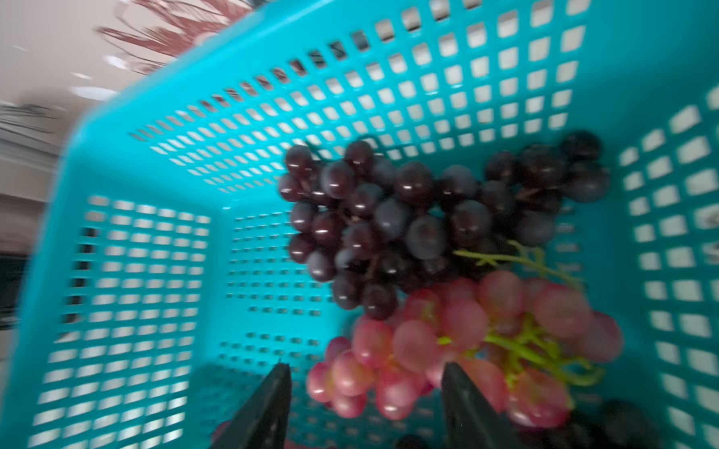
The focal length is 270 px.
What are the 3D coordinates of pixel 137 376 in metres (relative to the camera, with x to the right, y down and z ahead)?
(-0.162, 0.103, 0.203)

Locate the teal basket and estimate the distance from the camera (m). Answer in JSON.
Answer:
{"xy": [148, 276], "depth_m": 0.215}

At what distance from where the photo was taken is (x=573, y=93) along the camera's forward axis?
11.2cm

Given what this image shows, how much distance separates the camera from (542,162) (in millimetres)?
123

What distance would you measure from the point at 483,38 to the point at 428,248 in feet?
0.26

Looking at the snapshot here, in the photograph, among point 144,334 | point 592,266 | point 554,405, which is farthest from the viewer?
point 144,334

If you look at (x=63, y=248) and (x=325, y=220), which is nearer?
(x=325, y=220)

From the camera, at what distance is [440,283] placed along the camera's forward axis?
127 mm

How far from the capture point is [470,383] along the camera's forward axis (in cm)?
8.1

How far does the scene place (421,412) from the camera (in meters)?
0.15

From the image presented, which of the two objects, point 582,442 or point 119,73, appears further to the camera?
point 119,73

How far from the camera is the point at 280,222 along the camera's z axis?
22.5 centimetres

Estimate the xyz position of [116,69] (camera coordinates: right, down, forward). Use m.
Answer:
(-0.275, -0.164, 0.313)

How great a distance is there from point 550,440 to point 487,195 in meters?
0.10

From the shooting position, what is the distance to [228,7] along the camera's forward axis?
23.3 cm

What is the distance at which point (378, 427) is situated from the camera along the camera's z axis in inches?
6.17

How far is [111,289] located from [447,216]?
234mm

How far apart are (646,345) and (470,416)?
99 mm
